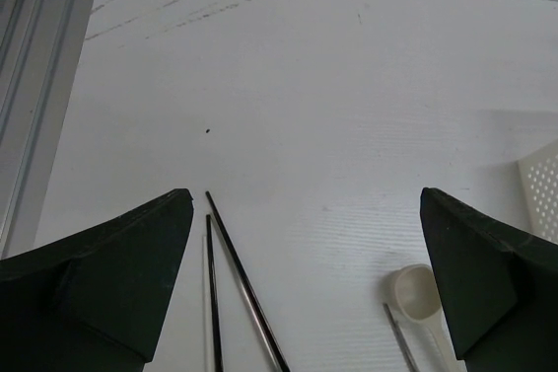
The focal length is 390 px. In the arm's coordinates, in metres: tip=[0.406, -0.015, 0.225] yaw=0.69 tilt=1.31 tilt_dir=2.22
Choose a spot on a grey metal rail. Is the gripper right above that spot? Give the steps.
Grey metal rail: at (38, 100)
Going straight down, the gripper lands at: (272, 268)
Offset right in the image ~ -0.236 m
Offset up in the image ~ 0.155 m
Image right, in the arm's axes = (cos(yaw), sin(yaw)) = (cos(0.69), sin(0.69)) = (0.771, 0.637)
Image up, in the arm's axes = (-sin(yaw), cos(yaw)) = (-0.637, 0.771)
Move = offset right * image right + offset up * image up = -0.236 * (0.771, 0.637) + 0.155 * (-0.637, 0.771) = (-0.281, -0.031) m
New position = tip + move = (0.406, -0.015) + (-0.281, -0.031) = (0.125, -0.046) m
Distance to move = sqrt((-0.281)**2 + (-0.031)**2) = 0.283 m
Lined up (within 0.02 m)? 0.283 >= 0.02, so no
